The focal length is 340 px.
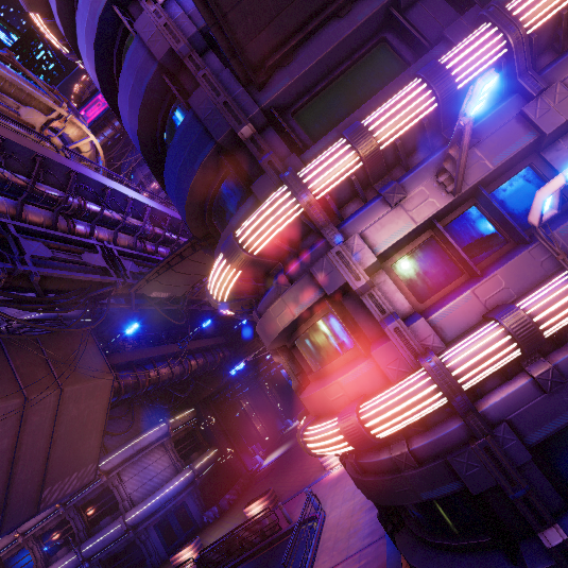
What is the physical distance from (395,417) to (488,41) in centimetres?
742

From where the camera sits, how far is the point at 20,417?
507 inches

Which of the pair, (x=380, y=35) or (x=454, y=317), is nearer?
(x=454, y=317)

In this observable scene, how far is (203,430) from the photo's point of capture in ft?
118

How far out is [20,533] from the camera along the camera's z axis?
30.1 m

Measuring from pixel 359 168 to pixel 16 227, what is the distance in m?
13.0

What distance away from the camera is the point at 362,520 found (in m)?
13.1

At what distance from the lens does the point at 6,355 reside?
525 inches

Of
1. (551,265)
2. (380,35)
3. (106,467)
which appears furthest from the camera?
(106,467)

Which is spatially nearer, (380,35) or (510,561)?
(510,561)

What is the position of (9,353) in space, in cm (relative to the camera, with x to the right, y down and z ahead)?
(-1046, 263, 1354)

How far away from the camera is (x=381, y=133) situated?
22.1 feet

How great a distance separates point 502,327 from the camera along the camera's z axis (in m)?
5.88

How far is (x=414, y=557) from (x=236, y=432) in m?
34.2

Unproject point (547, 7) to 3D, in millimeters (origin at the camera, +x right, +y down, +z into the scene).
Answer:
(4976, -5209, 6105)

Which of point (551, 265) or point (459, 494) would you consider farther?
point (459, 494)

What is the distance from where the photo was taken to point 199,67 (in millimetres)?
8878

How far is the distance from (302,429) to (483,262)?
5902 millimetres

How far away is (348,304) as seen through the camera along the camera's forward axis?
777 cm

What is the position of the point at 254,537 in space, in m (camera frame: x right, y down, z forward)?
(-1.51, 13.33, 18.15)

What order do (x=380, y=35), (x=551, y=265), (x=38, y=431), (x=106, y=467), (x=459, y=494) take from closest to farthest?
1. (x=551, y=265)
2. (x=459, y=494)
3. (x=380, y=35)
4. (x=38, y=431)
5. (x=106, y=467)

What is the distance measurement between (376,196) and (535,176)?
139 inches

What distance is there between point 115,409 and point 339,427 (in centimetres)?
2939
